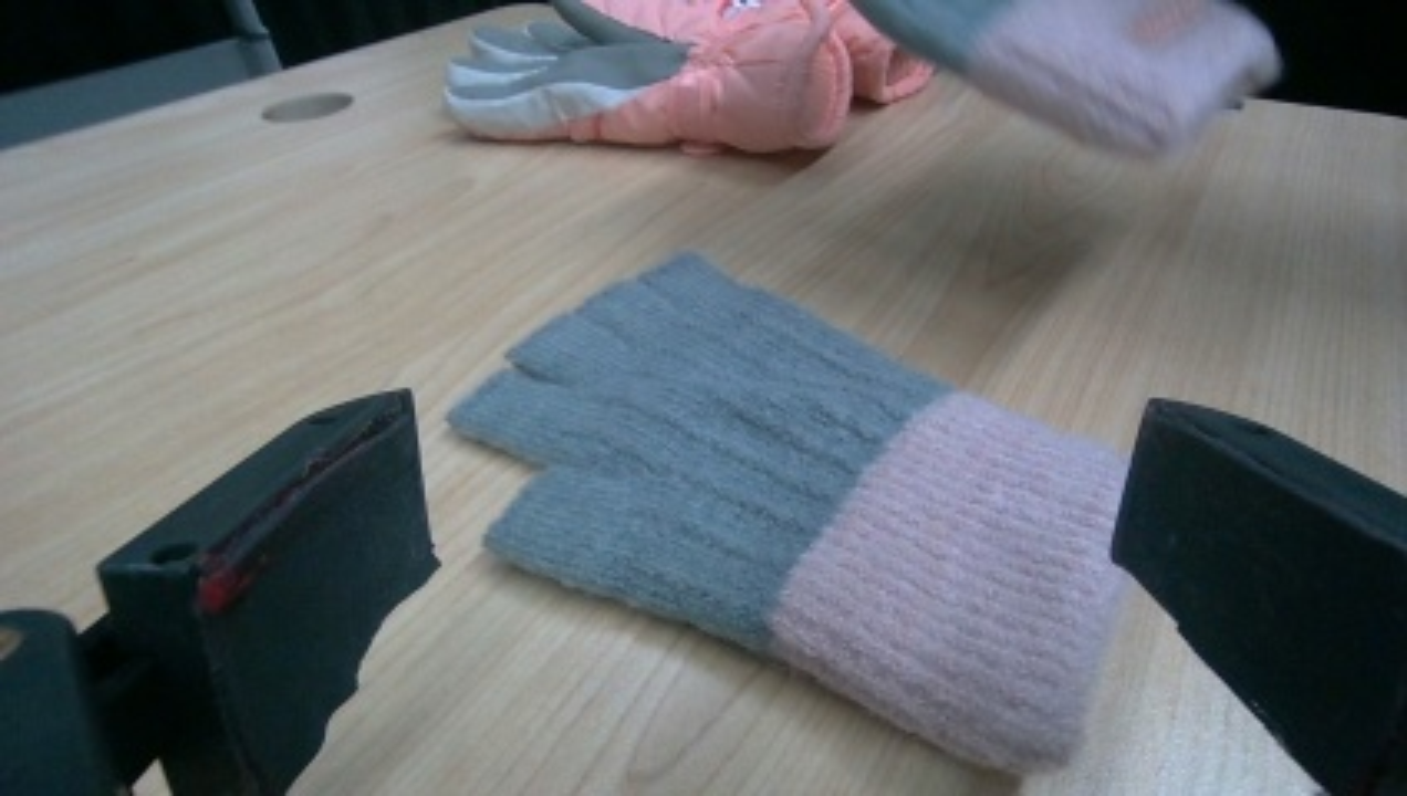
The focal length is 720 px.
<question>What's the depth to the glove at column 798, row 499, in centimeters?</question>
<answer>15.4 centimeters</answer>
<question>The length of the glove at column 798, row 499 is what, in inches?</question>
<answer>6.0 inches</answer>
